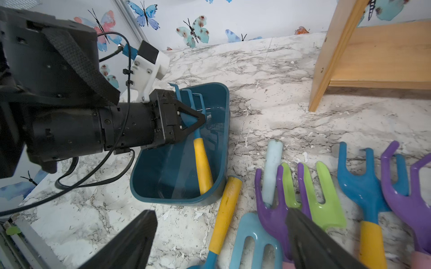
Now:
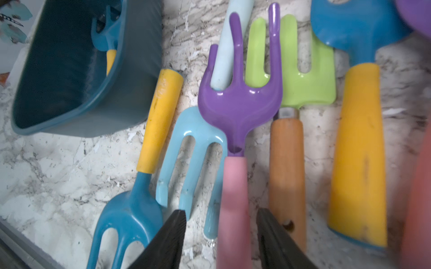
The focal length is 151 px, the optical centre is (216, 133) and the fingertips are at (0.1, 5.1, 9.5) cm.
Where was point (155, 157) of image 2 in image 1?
[222, 241]
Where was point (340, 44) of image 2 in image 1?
[355, 199]
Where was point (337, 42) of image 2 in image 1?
[353, 198]
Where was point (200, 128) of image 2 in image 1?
[259, 231]
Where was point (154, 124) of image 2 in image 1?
[224, 216]
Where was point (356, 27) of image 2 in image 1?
[365, 196]
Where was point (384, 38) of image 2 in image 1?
[380, 208]
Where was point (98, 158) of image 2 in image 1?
[166, 226]
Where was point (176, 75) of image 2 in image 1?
[240, 182]
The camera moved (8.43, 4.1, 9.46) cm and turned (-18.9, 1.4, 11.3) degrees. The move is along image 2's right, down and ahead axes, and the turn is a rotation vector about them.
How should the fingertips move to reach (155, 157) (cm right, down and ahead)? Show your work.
Match in image 1: (222, 241)
Lens distortion: small
Corrected for the turn = (222, 241) rotated by (18.9, -1.4, -11.3) degrees = (231, 176)
Parallax in x = 231 − 155 = 76 px
Pixels from centre = 231 − 216 = 15 px
Depth = (focal length × move right − pixels from centre × move ahead) / parallax = (151 × 8.43 − 15 × 9.46) / 76 = (1272.93 − 141.9) / 76 = 1131.03 / 76 = 14.9 cm
Right of the camera ≈ -6.1 cm
Down from the camera ≈ 2.2 cm
From the fingertips = (right, down, depth) − fingertips = (-6.1, 2.2, 14.9) − (0.1, 5.1, 9.5) = (-6.2, -2.9, 5.4) cm
Between the fingers? no
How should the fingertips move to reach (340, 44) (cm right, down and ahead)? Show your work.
Match in image 1: (355, 199)
Lens distortion: small, but non-square pixels can throw off triangulation
Estimated depth ≈ 11.4 cm
Right of the camera ≈ 9.4 cm
Down from the camera ≈ -6.3 cm
From the fingertips = (right, down, depth) − fingertips = (9.4, -6.3, 11.4) − (0.1, 5.1, 9.5) = (9.3, -11.4, 1.9) cm
Between the fingers? no
